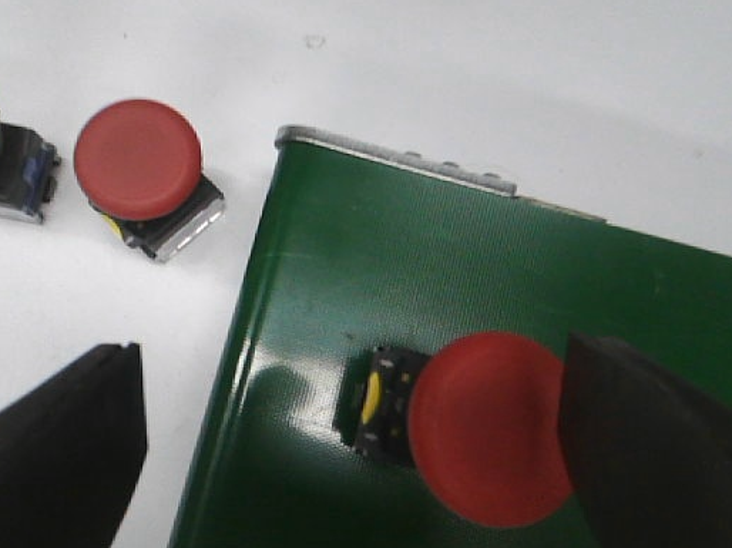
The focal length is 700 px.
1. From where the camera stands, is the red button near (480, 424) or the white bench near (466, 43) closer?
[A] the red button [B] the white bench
[A] the red button
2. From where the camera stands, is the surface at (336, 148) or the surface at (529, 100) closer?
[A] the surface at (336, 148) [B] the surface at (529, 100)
[A] the surface at (336, 148)
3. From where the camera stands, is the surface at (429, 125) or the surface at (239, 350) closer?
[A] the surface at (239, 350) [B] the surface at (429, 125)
[A] the surface at (239, 350)
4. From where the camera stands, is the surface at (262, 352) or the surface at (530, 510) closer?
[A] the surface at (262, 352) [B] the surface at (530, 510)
[B] the surface at (530, 510)
